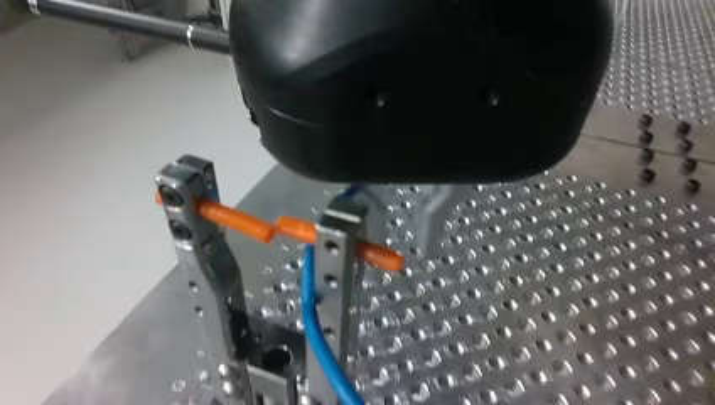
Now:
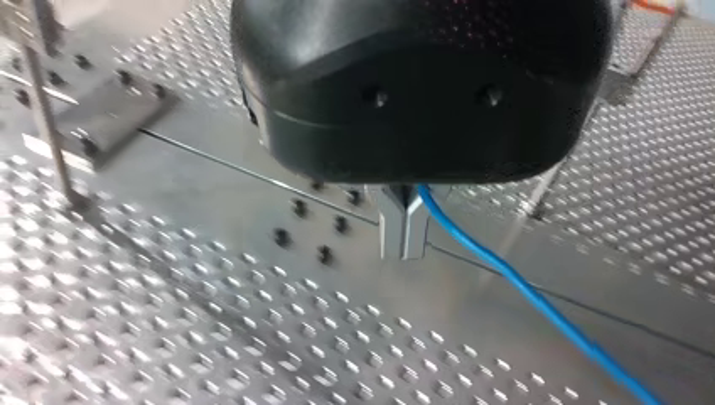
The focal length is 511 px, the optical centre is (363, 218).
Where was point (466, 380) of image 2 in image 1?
out of view
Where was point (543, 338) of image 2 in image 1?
out of view
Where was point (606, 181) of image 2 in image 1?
out of view
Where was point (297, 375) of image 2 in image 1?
out of view
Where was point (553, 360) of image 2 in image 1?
out of view
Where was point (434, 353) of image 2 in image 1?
out of view
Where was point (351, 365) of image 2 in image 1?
out of view
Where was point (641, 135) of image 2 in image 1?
out of view
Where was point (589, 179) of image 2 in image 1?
out of view
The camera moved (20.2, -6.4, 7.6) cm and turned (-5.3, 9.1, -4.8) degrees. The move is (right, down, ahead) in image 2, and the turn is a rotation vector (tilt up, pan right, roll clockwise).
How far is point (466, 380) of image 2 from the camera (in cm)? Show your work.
Same point in image 1: out of view, so can't triangulate
Estimated depth ≈ 28.7 cm
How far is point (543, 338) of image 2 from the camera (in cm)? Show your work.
Same point in image 1: out of view, so can't triangulate
Estimated depth ≈ 31.6 cm
